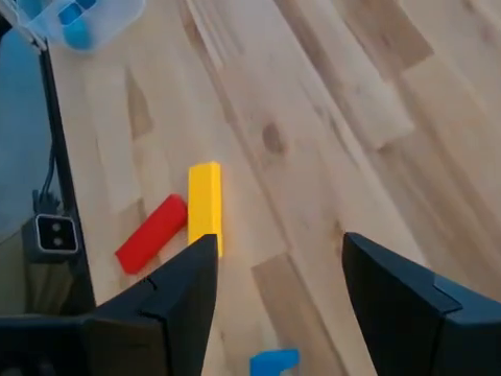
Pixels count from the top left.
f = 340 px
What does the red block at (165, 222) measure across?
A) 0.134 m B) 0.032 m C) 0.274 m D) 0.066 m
B)
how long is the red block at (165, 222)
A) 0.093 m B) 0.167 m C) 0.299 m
A)
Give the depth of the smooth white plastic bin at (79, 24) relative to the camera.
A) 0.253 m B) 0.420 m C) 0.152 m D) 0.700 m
B)
